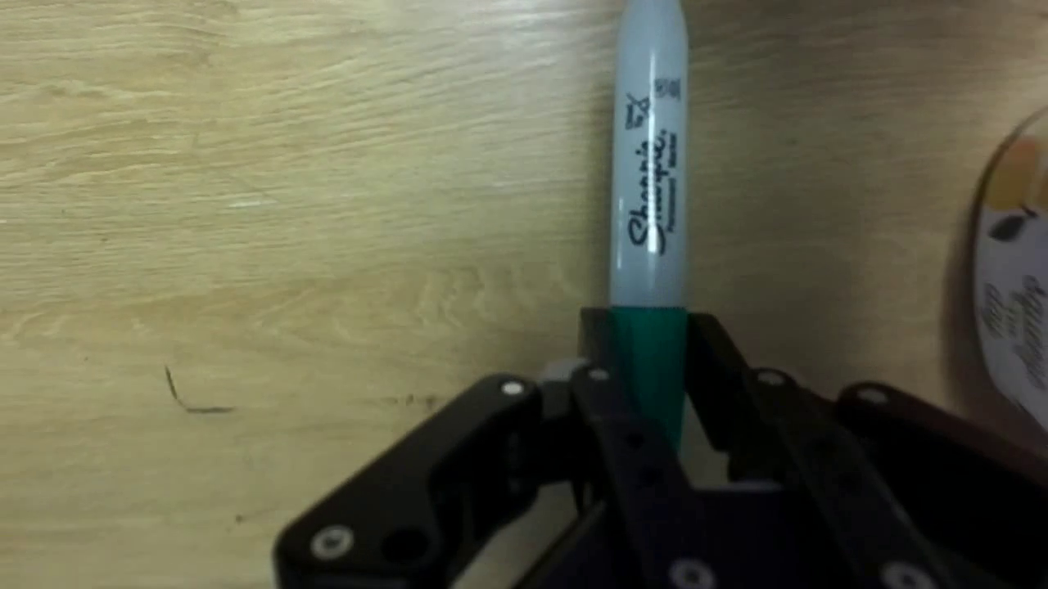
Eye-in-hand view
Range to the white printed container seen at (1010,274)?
24.4 cm
